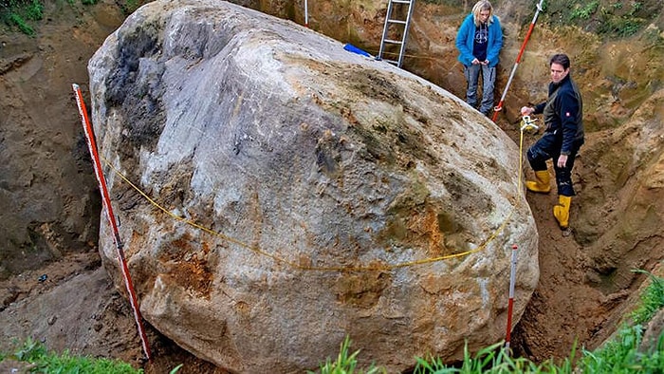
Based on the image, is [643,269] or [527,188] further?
[527,188]

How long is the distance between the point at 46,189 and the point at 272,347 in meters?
4.13

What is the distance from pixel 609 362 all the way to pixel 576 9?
4653 millimetres

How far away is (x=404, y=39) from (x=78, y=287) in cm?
518

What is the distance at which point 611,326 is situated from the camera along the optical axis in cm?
399

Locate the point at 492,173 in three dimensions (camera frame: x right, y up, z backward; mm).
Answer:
(1413, 121, -4406)

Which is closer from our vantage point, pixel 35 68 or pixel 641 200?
pixel 641 200

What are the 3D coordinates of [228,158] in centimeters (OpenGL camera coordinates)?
(-85, 23, -410)

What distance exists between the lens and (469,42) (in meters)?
6.22

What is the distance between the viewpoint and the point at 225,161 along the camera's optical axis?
4.11 metres

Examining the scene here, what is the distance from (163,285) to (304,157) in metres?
1.76

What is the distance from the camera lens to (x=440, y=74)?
7.04 m

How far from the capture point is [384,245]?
3.75 metres

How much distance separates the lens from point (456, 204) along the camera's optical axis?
3.92m

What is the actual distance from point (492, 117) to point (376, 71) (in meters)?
2.37

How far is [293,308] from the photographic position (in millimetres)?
3855

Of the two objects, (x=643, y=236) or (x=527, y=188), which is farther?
(x=527, y=188)

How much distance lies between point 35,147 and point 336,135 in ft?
15.2

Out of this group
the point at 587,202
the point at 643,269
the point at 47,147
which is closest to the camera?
the point at 643,269

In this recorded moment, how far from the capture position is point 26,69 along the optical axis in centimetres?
652

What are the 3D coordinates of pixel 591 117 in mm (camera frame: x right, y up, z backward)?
(2870, 771, -5547)

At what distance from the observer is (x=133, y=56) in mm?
5598

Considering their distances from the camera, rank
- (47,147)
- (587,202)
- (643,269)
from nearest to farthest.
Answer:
(643,269) < (587,202) < (47,147)
